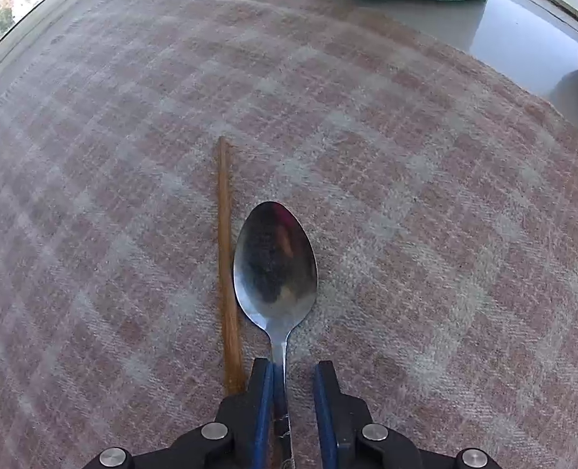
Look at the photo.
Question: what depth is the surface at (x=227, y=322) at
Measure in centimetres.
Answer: It's 12.9 cm away.

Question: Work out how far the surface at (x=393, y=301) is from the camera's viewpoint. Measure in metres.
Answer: About 0.124 m.

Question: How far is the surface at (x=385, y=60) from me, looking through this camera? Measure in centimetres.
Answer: I'd say 17.2 cm.

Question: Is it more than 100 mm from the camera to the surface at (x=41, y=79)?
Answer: yes

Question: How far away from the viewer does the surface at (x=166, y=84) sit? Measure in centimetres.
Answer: Maybe 19.0 cm.

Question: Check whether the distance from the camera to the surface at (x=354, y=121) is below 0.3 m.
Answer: yes

